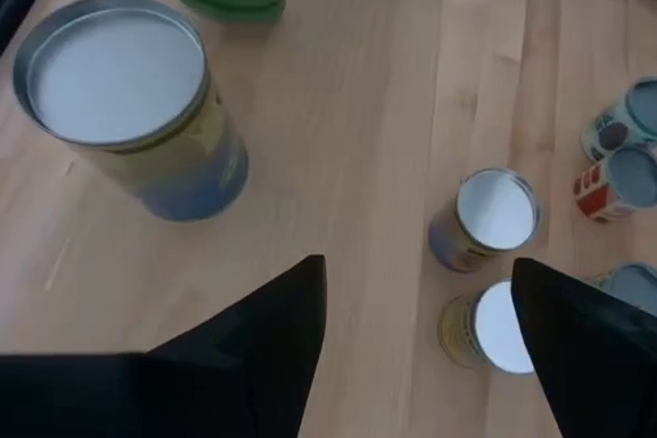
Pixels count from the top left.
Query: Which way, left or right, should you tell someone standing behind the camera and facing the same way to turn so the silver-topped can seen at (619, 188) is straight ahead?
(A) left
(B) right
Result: B
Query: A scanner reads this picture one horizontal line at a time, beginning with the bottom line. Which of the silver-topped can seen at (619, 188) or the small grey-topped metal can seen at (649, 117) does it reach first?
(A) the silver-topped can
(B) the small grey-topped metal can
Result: A
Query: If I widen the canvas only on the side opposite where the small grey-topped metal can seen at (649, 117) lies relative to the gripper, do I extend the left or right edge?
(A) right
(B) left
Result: B
